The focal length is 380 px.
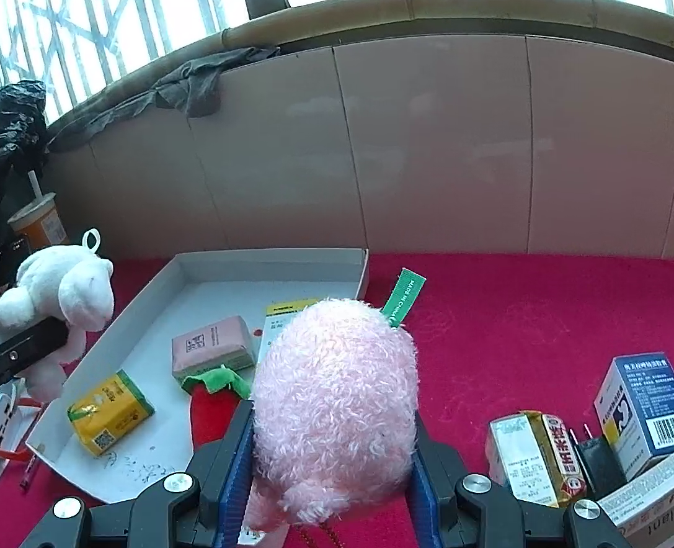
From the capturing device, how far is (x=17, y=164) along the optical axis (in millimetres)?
435

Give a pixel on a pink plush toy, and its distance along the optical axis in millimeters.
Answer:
[338, 406], 84 millimeters

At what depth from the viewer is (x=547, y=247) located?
0.397 meters

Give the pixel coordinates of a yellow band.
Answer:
(292, 307)

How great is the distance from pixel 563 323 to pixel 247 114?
394 millimetres

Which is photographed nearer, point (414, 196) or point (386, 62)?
point (386, 62)

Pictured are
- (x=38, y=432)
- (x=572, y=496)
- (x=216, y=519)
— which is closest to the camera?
(x=216, y=519)

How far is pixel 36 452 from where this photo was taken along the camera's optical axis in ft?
0.731

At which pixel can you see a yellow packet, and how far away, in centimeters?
(109, 413), 26.4 centimeters

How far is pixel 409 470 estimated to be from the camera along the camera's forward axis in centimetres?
8.3

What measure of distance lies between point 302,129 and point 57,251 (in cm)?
29.3

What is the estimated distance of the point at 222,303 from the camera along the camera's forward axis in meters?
0.420

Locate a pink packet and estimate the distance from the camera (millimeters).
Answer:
(212, 347), 311 millimeters

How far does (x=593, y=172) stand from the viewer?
33.7cm

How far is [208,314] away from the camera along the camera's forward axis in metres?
0.407

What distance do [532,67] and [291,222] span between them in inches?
13.09

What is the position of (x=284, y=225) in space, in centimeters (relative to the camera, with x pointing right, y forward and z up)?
(-6.5, 47.7, 6.1)

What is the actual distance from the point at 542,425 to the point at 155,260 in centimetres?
56.1

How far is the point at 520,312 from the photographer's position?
328 millimetres

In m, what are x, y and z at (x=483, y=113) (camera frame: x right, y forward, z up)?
(0.147, 0.345, 0.166)

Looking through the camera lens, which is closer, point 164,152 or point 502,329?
point 502,329
